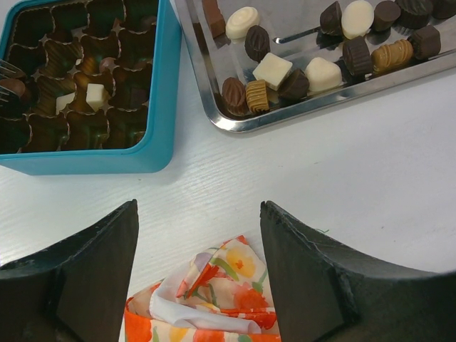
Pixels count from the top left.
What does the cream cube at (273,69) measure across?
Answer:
2.9cm
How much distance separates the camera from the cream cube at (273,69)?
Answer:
28.7cm
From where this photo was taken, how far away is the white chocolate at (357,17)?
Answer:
28.4cm
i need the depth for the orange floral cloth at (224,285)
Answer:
25.0cm
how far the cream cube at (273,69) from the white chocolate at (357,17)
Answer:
9.1cm
